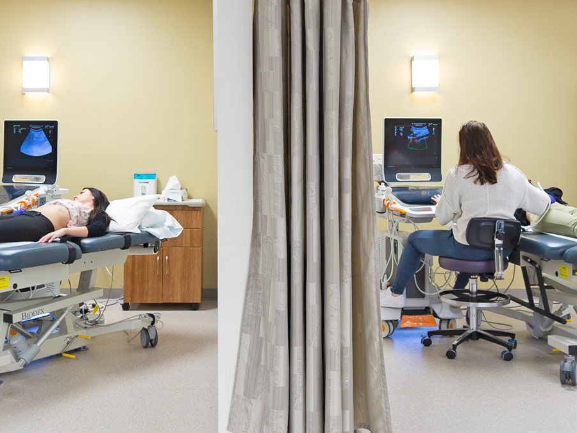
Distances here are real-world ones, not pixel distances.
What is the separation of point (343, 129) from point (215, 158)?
324 centimetres

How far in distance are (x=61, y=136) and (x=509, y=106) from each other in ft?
12.6

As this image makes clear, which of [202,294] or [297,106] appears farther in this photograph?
[202,294]

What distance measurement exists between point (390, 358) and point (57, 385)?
1.74 metres

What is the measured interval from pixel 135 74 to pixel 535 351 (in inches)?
145

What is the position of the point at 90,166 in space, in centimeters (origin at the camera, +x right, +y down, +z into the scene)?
(-171, -43, 451)

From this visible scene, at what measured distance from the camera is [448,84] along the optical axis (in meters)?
4.61

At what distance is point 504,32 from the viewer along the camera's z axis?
4.64m

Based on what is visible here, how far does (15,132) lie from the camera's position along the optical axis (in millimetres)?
3747

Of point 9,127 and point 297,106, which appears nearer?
point 297,106

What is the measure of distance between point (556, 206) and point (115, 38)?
366cm

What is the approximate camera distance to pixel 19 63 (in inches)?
176

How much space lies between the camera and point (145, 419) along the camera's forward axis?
6.95 ft

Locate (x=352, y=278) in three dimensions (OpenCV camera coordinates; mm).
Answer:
(179, 172, 1492)

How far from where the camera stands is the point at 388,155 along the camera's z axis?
3749 millimetres

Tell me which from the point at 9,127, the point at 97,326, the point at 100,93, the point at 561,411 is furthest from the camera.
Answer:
the point at 100,93

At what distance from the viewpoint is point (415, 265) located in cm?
327

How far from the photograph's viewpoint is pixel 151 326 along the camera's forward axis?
3110mm

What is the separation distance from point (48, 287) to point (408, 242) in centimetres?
247

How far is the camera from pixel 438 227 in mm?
4636

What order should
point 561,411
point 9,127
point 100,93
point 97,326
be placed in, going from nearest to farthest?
point 561,411 → point 97,326 → point 9,127 → point 100,93

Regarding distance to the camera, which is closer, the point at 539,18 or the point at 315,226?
the point at 315,226

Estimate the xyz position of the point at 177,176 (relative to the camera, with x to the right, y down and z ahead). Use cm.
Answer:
(-97, -35, 457)
